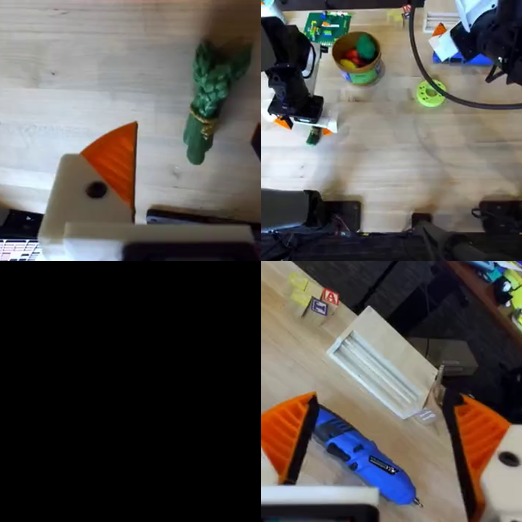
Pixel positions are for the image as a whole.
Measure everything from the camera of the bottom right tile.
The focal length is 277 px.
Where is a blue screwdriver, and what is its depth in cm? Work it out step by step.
Pixel: (362, 454)
Endpoints: (356, 473), (377, 448)
Apparent size = √((377 − 356)² + (473 − 448)²) = 33 px
True size ≈ 4.6 cm
Depth = focal length × true size ÷ apparent size = 277 × 4.6 ÷ 33 = 38.6 cm
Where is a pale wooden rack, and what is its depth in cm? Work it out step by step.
Pixel: (385, 363)
Endpoints: (346, 328), (426, 401)
Apparent size = √((426 − 346)² + (401 − 328)²) = 108 px
True size ≈ 18.5 cm
Depth = focal length × true size ÷ apparent size = 277 × 18.5 ÷ 108 = 47.4 cm
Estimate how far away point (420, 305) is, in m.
1.46
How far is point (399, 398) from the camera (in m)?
0.50
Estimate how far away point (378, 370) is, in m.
0.48
